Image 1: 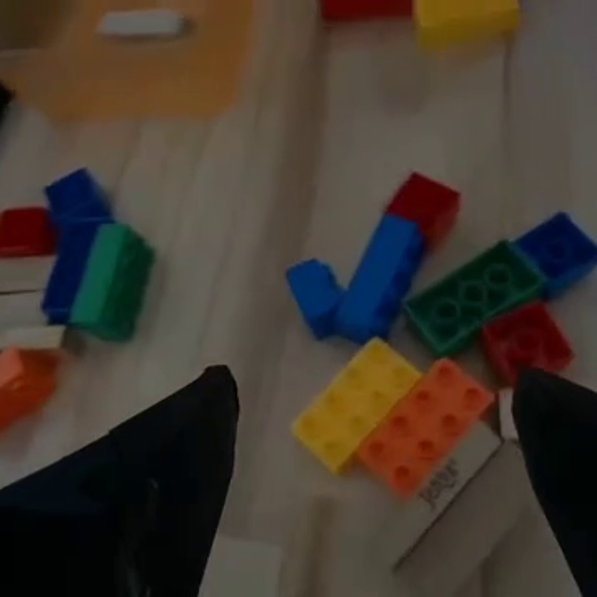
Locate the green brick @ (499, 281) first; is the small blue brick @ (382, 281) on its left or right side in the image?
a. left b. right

a

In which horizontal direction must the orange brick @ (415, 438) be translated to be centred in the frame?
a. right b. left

b

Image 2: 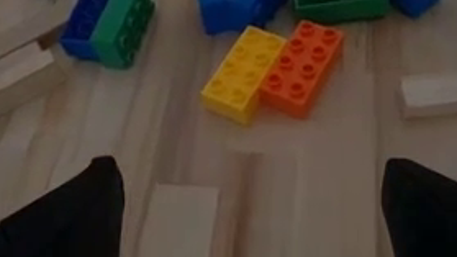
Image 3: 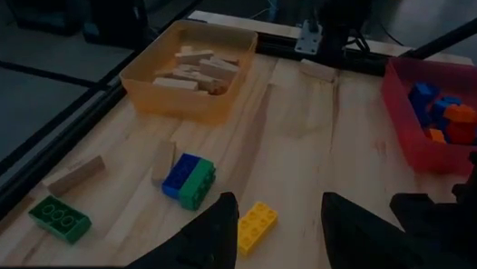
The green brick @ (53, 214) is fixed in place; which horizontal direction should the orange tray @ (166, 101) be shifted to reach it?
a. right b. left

b

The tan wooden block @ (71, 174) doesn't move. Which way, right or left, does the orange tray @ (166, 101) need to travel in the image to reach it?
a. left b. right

a

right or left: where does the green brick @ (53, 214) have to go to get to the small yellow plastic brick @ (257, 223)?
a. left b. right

b

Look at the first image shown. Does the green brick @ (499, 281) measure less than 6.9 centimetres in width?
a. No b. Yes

b

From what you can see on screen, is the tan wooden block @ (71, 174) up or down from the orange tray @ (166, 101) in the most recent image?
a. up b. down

b

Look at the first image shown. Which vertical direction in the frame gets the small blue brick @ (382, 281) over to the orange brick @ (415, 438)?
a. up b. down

b

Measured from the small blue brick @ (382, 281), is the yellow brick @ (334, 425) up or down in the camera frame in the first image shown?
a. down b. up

a

